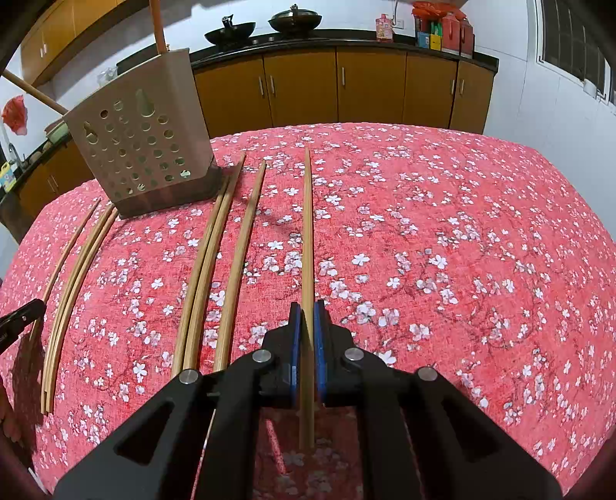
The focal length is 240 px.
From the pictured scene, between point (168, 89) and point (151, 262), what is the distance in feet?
0.450

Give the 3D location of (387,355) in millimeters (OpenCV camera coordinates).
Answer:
(41, 55, 110)

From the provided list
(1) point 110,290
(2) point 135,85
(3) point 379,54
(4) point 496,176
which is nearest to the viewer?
(2) point 135,85

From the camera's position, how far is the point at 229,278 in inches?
5.72

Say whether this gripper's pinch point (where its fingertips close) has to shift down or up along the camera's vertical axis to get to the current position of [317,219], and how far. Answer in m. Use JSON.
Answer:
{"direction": "up", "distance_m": 0.060}

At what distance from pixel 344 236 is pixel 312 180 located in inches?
3.02

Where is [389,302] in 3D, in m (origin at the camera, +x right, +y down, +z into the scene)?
(0.047, 0.030, 0.130)

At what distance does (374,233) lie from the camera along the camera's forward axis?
166 millimetres

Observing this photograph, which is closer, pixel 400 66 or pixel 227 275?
pixel 227 275

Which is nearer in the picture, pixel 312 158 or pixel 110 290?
pixel 110 290

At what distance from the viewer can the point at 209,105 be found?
1040 millimetres

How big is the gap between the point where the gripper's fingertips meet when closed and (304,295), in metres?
0.012

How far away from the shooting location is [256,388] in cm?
6.2

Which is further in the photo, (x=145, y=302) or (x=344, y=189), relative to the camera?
(x=344, y=189)

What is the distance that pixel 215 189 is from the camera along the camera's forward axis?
214 mm

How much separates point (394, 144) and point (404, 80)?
4.027 feet

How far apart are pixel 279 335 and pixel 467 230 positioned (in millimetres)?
167

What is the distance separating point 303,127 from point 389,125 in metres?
0.130

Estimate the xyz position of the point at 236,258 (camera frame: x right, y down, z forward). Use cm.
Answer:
(-4.8, 0.6, 15.5)

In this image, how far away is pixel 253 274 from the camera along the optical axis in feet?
0.492

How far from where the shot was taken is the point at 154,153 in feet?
0.537

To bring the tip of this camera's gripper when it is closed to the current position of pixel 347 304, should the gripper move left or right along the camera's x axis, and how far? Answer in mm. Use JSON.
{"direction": "right", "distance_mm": 21}

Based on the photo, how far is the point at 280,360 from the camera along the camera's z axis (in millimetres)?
76

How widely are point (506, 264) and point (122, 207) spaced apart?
1.206ft

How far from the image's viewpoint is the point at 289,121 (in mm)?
1201

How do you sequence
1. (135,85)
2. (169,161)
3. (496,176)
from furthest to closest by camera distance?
(496,176) > (169,161) > (135,85)

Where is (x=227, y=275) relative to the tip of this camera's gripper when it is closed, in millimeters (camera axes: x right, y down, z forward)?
(-54, -20, 21)
